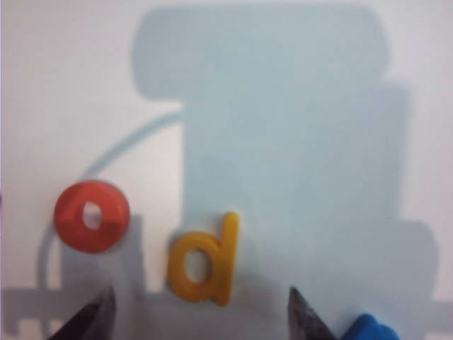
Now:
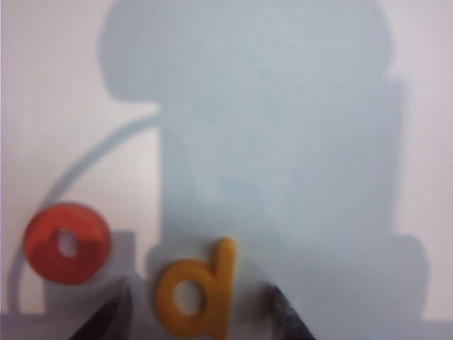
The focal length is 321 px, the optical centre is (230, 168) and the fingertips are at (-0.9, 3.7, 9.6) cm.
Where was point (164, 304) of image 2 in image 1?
[175, 271]
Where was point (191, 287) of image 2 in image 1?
[199, 255]
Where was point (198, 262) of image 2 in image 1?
[206, 233]
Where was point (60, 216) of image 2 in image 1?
[88, 190]
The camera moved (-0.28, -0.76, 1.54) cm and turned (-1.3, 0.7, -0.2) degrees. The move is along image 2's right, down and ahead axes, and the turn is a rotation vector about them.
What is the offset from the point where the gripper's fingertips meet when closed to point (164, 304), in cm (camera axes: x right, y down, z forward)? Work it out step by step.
In image 1: (175, 271)
Lens distortion: small
Corrected for the turn = (175, 271) rotated by (1.3, -0.7, 0.2) degrees = (171, 263)
Shift in y = 263 - 304 = -41 px
Pixels from centre = 263 - 168 = 95 px
Depth = (focal length · move down - pixels from centre · move ahead) / shift = (321 · (-0.76) - 95 · 1.54) / (-41) = (-243.96 - 146.3) / (-41) = -390.26 / (-41) = 9.5 cm
Right of the camera = (x - centre x) · depth / focal length = (164 - 230) · 9.5 / 321 = -2.0 cm
Down from the camera = (y - centre y) · depth / focal length = (304 - 168) · 9.5 / 321 = 4.0 cm
Offset = (right, down, depth) - fingertips = (-2.0, 4.0, 9.5) - (-0.9, 3.7, 9.6) = (-1.1, 0.3, -0.1) cm
Between the fingers? yes
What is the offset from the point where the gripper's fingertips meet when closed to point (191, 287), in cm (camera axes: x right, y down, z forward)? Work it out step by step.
In image 1: (199, 255)
Lens distortion: small
Corrected for the turn = (199, 255) rotated by (1.3, -0.7, 0.2) degrees = (195, 247)
Shift in y = 247 - 287 = -40 px
Pixels from centre = 247 - 168 = 79 px
Depth = (focal length · move down - pixels from centre · move ahead) / shift = (321 · (-0.76) - 79 · 1.54) / (-40) = (-243.96 - 121.66) / (-40) = -365.62 / (-40) = 9.1 cm
Right of the camera = (x - centre x) · depth / focal length = (191 - 230) · 9.1 / 321 = -1.1 cm
Down from the camera = (y - centre y) · depth / focal length = (287 - 168) · 9.1 / 321 = 3.4 cm
Offset = (right, down, depth) - fingertips = (-1.1, 3.4, 9.1) - (-0.9, 3.7, 9.6) = (-0.2, -0.3, -0.5) cm
Between the fingers? yes
